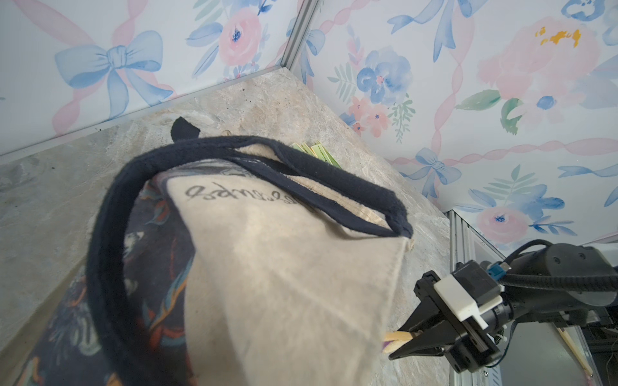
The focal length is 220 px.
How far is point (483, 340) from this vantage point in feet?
0.781

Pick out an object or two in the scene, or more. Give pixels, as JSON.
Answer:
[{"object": "navy strap handle", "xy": [110, 233]}]

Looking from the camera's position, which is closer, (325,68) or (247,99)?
(247,99)

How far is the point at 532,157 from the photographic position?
0.552 meters

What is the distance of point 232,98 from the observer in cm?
48.8

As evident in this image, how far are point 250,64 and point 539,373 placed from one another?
100.4 centimetres

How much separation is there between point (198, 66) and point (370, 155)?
0.480 m

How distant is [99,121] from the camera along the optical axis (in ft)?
1.095

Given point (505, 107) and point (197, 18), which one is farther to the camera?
point (505, 107)

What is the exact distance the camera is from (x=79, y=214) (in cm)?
25.8

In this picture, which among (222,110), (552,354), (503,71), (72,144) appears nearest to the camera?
(72,144)

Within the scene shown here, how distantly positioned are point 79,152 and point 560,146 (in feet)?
3.120

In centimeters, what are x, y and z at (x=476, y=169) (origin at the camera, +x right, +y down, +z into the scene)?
(49.6, -7.4, 62.5)

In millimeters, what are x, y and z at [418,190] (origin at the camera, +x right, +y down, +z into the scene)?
(385, -17, 735)

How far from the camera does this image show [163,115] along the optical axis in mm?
379

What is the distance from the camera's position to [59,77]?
265 mm

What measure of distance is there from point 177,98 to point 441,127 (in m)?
0.660

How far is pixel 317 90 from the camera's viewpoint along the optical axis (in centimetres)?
71.5
